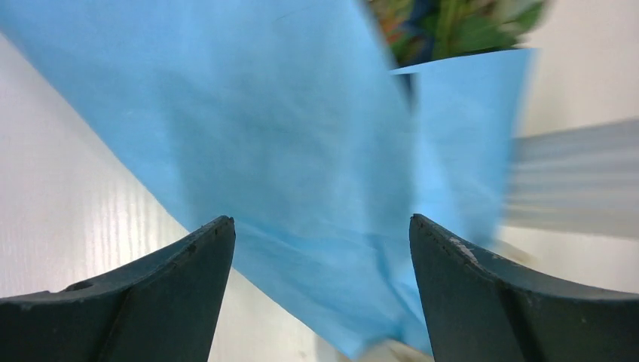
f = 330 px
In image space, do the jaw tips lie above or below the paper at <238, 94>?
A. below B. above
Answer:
A.
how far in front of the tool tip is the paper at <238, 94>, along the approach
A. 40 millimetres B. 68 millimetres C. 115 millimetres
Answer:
B.
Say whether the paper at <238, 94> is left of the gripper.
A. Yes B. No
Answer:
A.
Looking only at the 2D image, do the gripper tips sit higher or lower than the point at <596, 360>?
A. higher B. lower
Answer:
A.
